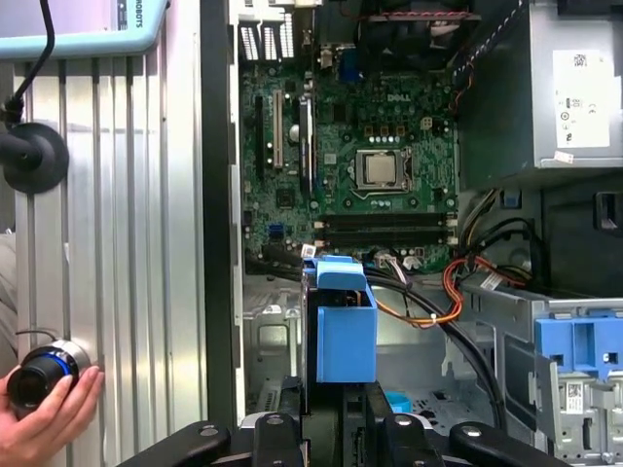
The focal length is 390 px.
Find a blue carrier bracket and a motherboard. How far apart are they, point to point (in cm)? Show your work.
Blue carrier bracket: pixel (347, 328), depth ≈ 12.6 cm
Motherboard: pixel (348, 174), depth ≈ 43.8 cm
Gap across the image ≈ 10.6 cm
Depth gap = 43.8 - 12.6 = 31.2 cm
Distance = √(gap across the image² + depth gap²) = √(10.6² + 31.2²) = 33.0 cm
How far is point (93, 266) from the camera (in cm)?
44.9
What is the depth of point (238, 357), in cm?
28.7
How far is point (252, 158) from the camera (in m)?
0.435
